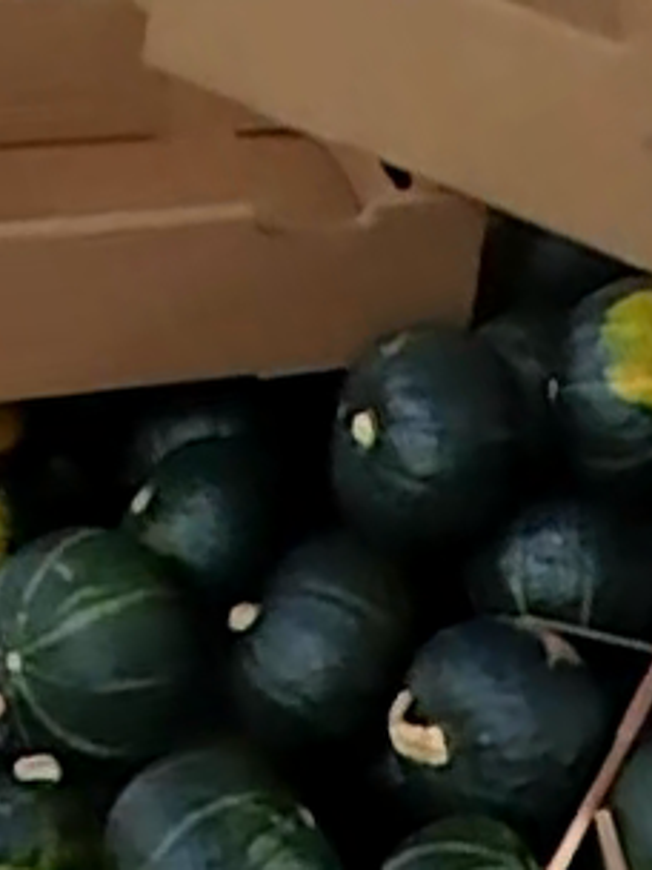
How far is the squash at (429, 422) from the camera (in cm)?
67.2
